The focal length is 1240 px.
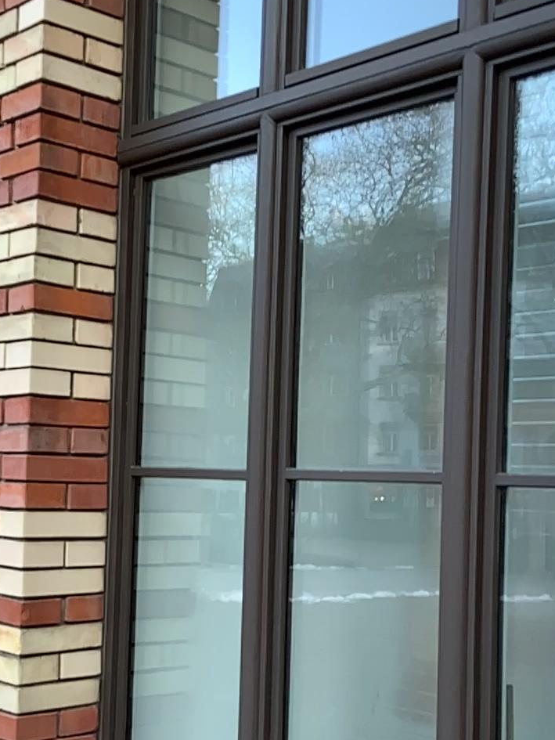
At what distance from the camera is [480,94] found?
7.84 feet

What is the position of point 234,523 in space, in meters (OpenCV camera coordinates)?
(-0.12, 0.43, 3.46)

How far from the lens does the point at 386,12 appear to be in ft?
11.7

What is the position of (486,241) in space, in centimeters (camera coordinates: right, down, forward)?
(39, -24, 234)

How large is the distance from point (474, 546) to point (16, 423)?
1304 mm

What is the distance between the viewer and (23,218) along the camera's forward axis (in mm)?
3181

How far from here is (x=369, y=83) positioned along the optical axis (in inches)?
102

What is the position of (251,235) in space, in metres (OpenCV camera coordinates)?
(-0.06, -0.30, 2.81)

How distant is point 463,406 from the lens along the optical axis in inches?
92.6

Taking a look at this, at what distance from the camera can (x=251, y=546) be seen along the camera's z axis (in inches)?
108

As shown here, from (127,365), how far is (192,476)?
0.39 meters

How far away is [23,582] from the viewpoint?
304cm

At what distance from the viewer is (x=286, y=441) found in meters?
2.78

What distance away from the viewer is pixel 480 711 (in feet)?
7.51
